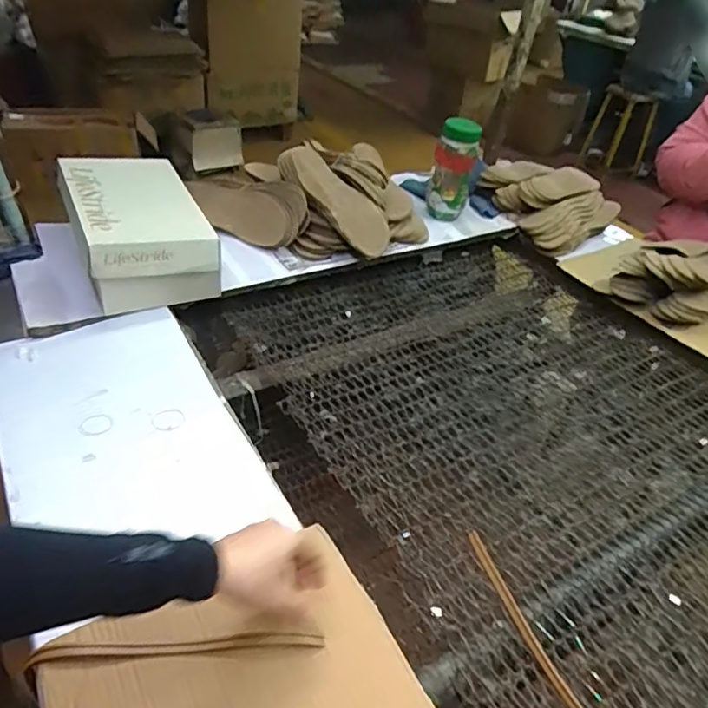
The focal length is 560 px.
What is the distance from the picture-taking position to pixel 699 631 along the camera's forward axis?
61.0 cm

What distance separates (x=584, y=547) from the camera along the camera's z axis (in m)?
0.676

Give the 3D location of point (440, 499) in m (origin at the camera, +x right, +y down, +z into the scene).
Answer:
(0.110, 0.186, 0.718)

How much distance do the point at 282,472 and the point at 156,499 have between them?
36.0cm

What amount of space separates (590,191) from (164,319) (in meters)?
1.000

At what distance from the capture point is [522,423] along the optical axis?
836mm

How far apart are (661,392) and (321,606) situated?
26.70 inches

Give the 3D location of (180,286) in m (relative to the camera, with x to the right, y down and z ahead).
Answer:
(-0.273, -0.105, 0.882)

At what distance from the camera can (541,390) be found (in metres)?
0.908

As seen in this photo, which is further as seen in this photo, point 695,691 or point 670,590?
point 670,590

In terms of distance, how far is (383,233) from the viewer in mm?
1048

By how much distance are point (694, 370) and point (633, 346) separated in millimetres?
103

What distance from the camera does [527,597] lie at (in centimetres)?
61.7

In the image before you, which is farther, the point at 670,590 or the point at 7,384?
the point at 7,384

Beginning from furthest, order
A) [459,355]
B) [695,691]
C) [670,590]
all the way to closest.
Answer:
[459,355] > [670,590] > [695,691]

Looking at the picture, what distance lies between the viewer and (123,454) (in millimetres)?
682

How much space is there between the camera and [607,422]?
85.4 cm

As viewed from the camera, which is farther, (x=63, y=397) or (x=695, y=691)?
(x=63, y=397)

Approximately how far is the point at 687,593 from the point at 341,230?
758mm

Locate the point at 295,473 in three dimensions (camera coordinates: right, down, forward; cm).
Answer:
(-10.6, 21.6, 102.0)

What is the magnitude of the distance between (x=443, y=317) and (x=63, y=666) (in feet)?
2.587

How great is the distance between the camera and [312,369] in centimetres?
90.4

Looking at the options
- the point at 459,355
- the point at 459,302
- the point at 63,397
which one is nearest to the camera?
the point at 63,397
